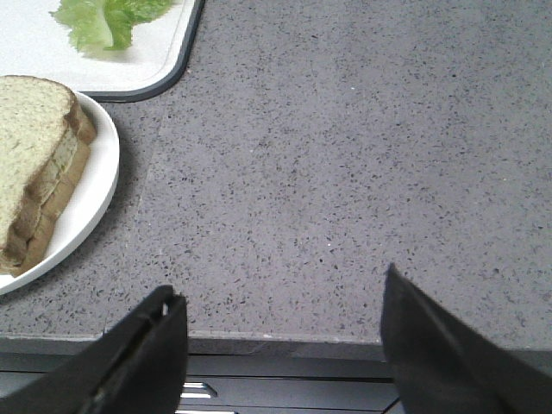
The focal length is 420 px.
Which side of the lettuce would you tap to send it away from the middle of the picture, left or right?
right

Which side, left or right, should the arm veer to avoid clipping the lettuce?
right

